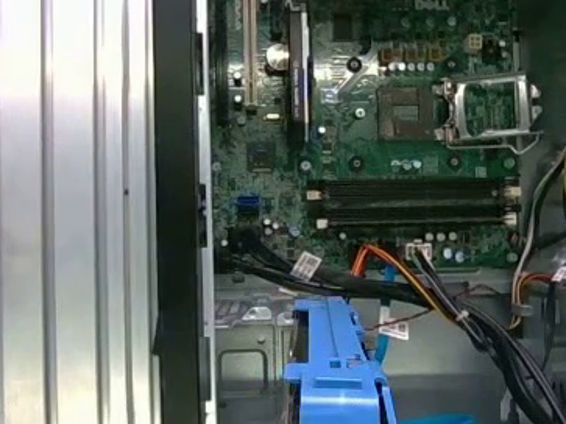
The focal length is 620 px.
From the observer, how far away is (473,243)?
0.47m

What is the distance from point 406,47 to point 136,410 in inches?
13.55

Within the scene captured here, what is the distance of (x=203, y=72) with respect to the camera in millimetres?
314

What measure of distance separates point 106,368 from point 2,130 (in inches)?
7.81

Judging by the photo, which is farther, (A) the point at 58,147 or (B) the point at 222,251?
(A) the point at 58,147

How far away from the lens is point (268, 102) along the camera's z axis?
462mm

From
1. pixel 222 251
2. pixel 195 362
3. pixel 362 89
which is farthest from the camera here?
pixel 362 89

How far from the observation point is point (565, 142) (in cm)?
46.7

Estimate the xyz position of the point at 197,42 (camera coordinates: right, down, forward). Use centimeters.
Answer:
(-4.2, -8.4, 31.0)

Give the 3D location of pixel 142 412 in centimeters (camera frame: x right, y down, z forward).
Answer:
(-10.7, 15.3, 46.8)

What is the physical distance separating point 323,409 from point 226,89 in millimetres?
361

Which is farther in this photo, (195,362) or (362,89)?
(362,89)

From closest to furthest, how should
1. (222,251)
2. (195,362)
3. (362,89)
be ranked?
(195,362)
(222,251)
(362,89)

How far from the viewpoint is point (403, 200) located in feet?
1.50

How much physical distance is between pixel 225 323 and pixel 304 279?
0.09m

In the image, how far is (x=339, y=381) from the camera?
5.53 inches

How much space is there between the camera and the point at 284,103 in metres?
0.46

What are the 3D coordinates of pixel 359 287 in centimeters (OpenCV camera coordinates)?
(4.9, 4.9, 39.9)

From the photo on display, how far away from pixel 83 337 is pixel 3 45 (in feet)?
0.76

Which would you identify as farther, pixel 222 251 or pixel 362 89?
pixel 362 89

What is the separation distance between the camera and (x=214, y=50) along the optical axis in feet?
1.51

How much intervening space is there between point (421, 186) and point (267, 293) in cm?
14.0

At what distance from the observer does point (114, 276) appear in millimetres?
472
